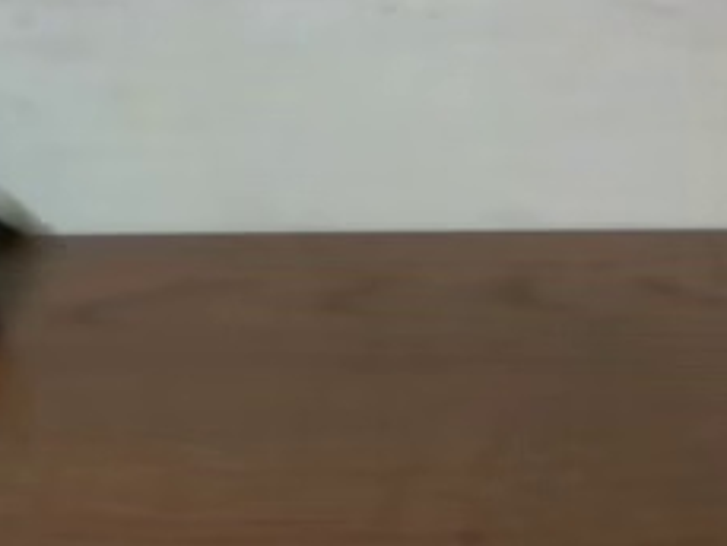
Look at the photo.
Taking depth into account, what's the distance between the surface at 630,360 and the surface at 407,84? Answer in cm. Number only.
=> 20
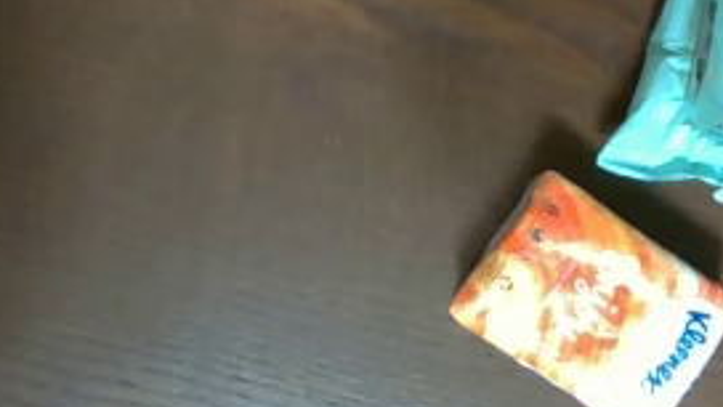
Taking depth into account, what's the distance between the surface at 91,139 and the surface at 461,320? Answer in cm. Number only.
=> 13
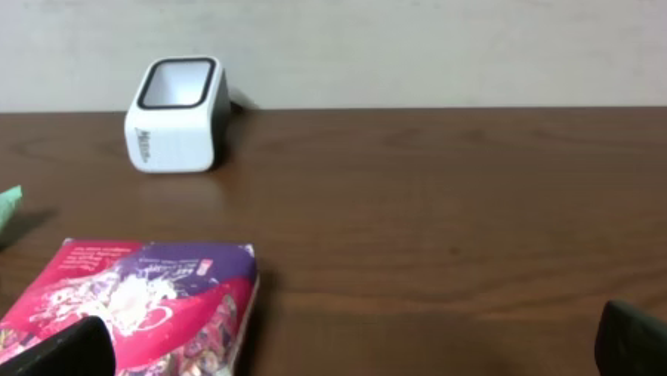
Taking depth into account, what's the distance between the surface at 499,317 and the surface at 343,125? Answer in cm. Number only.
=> 32
